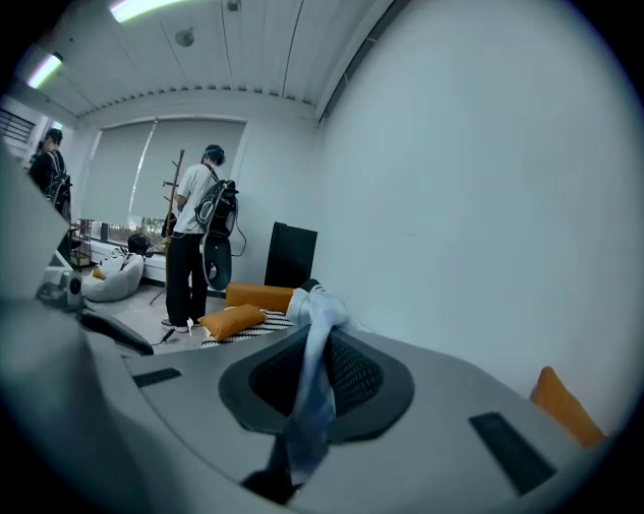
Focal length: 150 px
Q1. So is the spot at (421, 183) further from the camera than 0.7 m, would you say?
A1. no

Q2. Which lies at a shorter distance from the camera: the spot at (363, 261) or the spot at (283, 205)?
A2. It's the spot at (363, 261).

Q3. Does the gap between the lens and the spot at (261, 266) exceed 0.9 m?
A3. yes

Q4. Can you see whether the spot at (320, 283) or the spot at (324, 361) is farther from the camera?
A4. Probably the spot at (320, 283).

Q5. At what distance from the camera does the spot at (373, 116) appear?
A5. Close to 0.633 m.

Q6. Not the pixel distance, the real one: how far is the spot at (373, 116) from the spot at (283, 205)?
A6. Straight line: 1.404 m.

